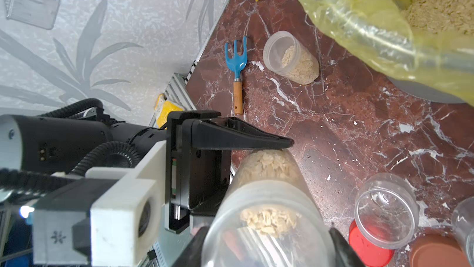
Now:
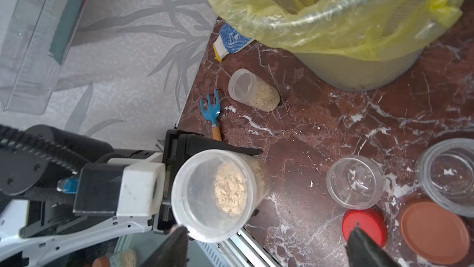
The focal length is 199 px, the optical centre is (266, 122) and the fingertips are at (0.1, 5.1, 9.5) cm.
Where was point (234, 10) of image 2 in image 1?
out of view
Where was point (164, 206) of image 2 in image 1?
[173, 204]
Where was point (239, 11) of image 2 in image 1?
out of view
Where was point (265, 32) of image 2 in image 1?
[358, 43]
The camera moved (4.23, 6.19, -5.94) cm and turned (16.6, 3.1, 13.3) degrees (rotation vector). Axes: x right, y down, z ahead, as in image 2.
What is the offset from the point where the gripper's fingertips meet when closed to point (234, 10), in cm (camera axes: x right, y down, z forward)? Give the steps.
Same point in image 1: out of view, so can't triangulate
Estimated depth ≈ 19.9 cm
Right of the camera ≈ -3.1 cm
Down from the camera ≈ -10.5 cm
Offset = (right, down, depth) − fingertips = (-3.1, -10.5, 19.9) − (0.1, 5.1, 9.5) = (-3.2, -15.6, 10.4) cm
Is that point where the fingertips would close? no
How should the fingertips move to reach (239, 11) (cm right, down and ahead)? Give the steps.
Same point in image 1: out of view, so can't triangulate
Estimated depth ≈ 19.7 cm
Right of the camera ≈ -2.7 cm
Down from the camera ≈ -10.3 cm
Offset = (right, down, depth) − fingertips = (-2.7, -10.3, 19.7) − (0.1, 5.1, 9.5) = (-2.8, -15.4, 10.2) cm
Is that point where the fingertips would close? no
